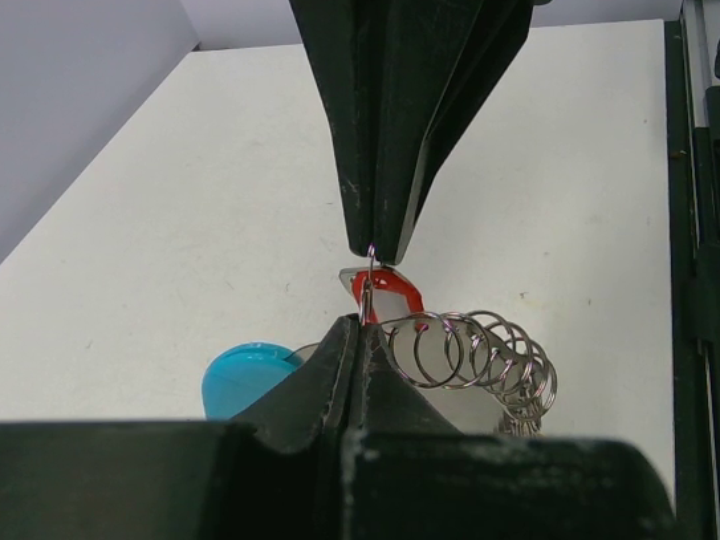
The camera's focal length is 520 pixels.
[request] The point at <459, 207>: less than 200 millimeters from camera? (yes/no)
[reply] No.
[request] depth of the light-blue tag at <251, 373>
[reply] 17.6 centimeters.
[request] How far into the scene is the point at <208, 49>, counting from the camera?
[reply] 92.8 centimeters.
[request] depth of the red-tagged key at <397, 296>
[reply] 15.3 centimeters.
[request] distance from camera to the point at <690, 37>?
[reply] 56.4 centimeters.
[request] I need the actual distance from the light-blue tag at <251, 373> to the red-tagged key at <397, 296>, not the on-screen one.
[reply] 5.9 centimeters.
